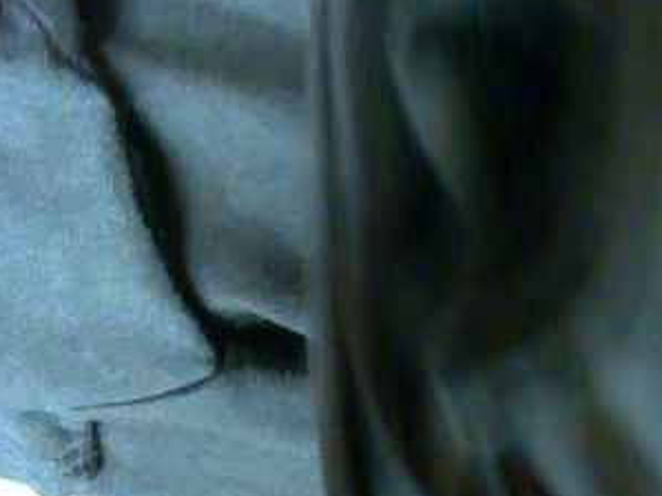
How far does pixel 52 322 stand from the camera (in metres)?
0.141

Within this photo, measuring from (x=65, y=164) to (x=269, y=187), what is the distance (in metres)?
0.034

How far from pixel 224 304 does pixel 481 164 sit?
0.179 feet

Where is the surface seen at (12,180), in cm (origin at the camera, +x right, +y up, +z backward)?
(-5.4, 1.1, -13.1)

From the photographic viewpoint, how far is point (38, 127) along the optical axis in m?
0.126

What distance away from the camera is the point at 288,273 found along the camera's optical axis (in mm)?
136

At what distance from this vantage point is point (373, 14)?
0.118 meters

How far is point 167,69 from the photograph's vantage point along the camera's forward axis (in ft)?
0.409

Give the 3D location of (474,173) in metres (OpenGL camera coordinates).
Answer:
(0.025, 0.013, -0.125)

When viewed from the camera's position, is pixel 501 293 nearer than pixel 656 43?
No

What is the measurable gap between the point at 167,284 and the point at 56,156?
0.093ft

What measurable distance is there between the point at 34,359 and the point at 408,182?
0.266 ft

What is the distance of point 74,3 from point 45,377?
0.071 meters

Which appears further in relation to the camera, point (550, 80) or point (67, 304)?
point (67, 304)

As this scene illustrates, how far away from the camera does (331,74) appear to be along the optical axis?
0.123 m

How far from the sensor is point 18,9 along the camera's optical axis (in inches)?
4.53

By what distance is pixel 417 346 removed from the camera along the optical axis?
5.35 inches

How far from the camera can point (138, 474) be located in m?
0.186

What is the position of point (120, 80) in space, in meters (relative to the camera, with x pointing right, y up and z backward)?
(-0.034, 0.027, -0.126)

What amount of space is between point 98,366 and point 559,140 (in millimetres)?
96
